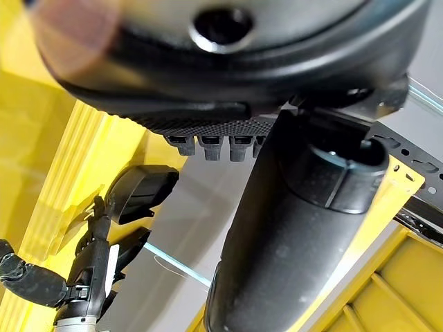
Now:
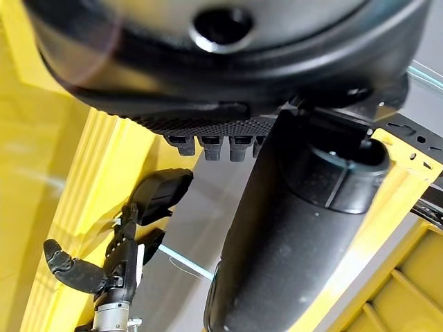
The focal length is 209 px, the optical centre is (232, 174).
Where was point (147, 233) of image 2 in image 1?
[129, 232]
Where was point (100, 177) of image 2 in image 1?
[85, 174]
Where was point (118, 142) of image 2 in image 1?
[105, 138]
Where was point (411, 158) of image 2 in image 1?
[395, 170]
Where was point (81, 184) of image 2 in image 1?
[64, 180]
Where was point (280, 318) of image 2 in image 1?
on the gripper
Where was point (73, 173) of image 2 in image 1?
[56, 168]
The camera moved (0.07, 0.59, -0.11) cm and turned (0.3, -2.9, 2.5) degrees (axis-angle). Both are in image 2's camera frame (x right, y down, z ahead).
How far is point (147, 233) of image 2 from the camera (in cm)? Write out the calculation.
Same point in image 1: (129, 232)
Lens distortion: small
Without the rotation = (129, 232) rotated by (-0.3, 2.9, -2.5) degrees = (144, 236)
Parallax in x = 144 - 147 = -3 px, too small to triangulate
Depth by eye ≈ 60.4 cm
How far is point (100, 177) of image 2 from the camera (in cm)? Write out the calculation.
Same point in image 1: (85, 174)
Lens distortion: small
Without the rotation = (85, 174) rotated by (-0.3, 2.9, -2.5) degrees = (100, 181)
Parallax in y = 181 - 177 = 4 px, too small to triangulate
Depth by eye ≈ 32.7 cm
